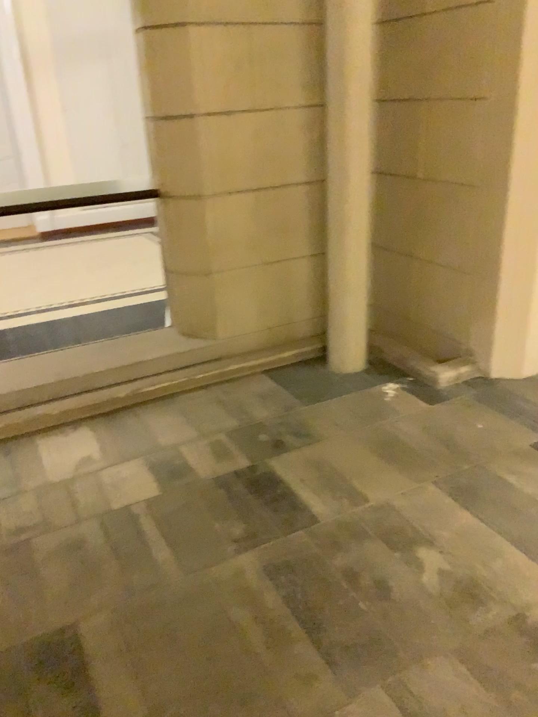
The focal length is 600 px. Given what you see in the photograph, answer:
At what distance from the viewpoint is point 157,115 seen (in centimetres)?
300

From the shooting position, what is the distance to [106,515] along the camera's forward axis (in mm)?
2178

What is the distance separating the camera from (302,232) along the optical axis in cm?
343

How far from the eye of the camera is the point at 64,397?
2.94 meters

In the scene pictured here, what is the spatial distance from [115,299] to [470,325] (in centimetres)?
269

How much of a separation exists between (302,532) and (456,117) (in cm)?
210

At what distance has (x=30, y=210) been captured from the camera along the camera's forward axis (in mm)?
3016

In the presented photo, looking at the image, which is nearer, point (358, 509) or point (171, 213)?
point (358, 509)

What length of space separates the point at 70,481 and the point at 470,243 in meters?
2.17

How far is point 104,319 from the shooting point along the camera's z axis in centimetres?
422

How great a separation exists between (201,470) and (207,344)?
109cm

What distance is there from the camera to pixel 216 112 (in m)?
2.97

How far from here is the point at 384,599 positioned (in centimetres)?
175

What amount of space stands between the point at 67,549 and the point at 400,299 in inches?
93.7

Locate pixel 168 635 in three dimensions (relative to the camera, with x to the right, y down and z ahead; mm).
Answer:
(-279, 798, 1668)

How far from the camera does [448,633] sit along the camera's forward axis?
5.36 ft

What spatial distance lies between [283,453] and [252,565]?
0.66 metres

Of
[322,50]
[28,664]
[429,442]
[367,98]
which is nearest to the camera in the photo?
[28,664]

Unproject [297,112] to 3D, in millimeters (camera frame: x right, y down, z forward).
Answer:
(155, -1268, 3168)

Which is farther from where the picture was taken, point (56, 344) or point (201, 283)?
point (56, 344)

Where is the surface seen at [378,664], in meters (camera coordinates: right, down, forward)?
(0.29, 0.82, 1.56)

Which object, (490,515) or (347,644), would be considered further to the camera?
(490,515)

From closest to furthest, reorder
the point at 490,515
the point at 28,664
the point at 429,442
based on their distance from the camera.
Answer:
the point at 28,664 < the point at 490,515 < the point at 429,442
